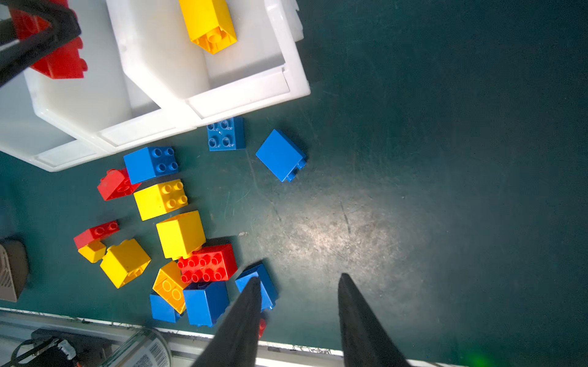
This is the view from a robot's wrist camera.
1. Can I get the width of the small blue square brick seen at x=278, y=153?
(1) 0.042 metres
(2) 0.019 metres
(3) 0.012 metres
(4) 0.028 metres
(1) 0.042 metres
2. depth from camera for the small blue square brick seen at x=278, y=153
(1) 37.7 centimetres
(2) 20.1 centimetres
(2) 20.1 centimetres
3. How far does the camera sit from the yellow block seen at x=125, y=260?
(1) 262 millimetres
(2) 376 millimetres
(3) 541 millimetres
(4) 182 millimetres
(1) 262 millimetres
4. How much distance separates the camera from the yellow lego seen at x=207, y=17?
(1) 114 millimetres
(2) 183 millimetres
(2) 183 millimetres
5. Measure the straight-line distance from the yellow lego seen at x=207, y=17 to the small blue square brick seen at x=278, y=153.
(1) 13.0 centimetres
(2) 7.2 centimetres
(1) 13.0 centimetres
